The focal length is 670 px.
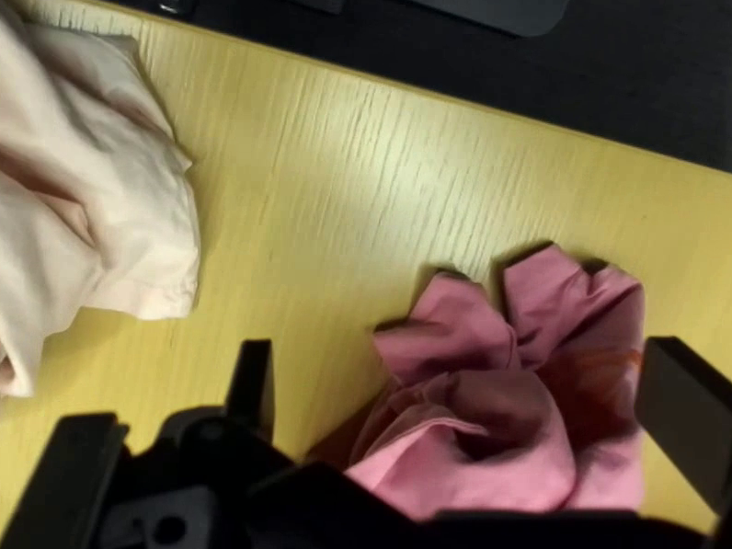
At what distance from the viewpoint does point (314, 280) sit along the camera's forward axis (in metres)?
0.35

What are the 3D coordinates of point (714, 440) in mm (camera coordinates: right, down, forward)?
(65, 31, 128)

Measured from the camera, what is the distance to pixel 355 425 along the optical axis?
1.250 feet

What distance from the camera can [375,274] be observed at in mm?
360

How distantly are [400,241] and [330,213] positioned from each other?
40mm

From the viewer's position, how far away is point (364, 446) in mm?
361

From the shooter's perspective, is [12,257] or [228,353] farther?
[228,353]

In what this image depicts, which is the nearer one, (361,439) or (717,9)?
(361,439)

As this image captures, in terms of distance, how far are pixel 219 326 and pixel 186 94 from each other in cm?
11.8

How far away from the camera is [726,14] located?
1085 mm

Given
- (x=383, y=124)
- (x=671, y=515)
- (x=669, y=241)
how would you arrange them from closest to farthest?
(x=383, y=124) → (x=669, y=241) → (x=671, y=515)

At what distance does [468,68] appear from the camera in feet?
3.39

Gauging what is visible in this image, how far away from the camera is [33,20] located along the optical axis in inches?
11.83

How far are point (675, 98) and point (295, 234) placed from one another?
3.179 feet

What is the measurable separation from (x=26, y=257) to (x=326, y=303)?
5.86 inches

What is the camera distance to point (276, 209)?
1.121ft

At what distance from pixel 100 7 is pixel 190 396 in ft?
0.64

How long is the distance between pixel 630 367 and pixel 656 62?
0.91 m

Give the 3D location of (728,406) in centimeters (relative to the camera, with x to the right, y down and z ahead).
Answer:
(6.5, 2.4, 12.4)

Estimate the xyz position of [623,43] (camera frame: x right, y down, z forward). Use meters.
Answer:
(0.399, -0.358, 1.075)

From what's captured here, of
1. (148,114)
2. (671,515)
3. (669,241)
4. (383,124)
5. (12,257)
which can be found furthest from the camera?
(671,515)

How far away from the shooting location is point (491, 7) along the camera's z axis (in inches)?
13.05

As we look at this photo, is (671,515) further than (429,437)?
Yes
